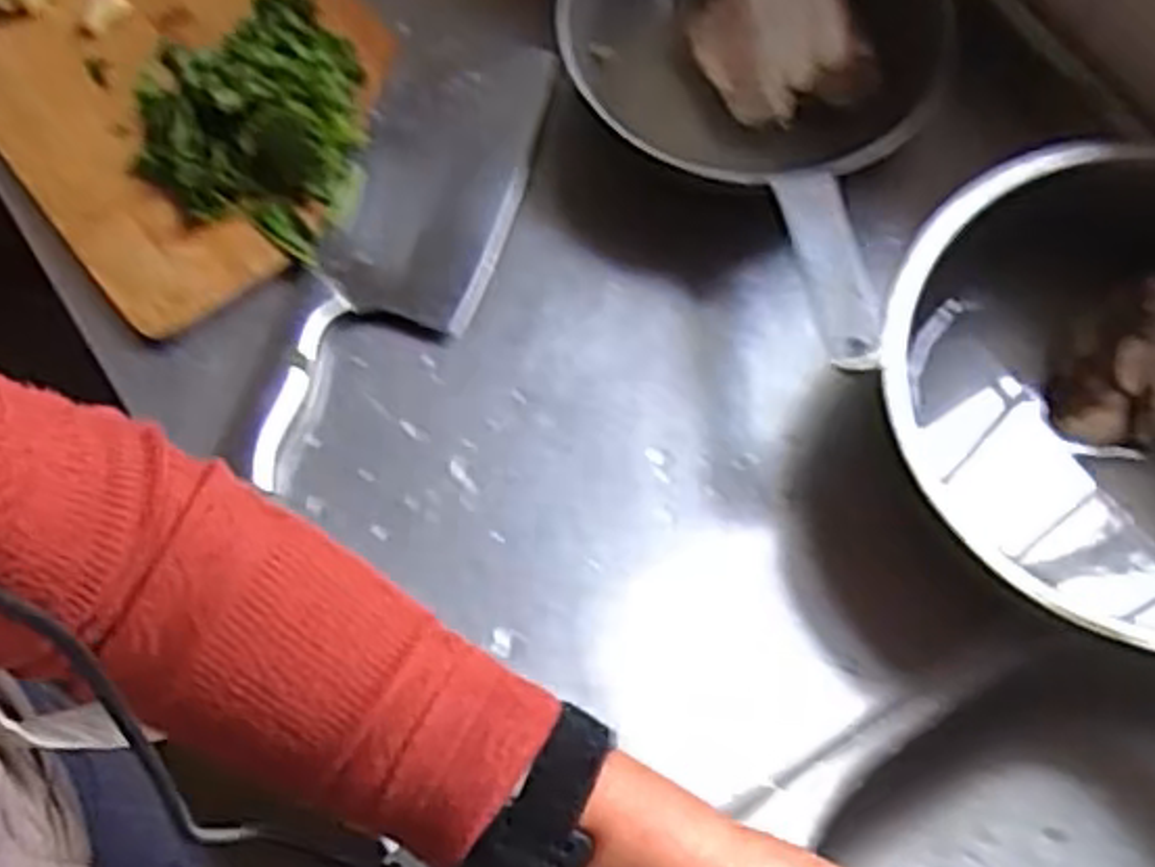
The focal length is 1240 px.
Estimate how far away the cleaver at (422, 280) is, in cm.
67.0
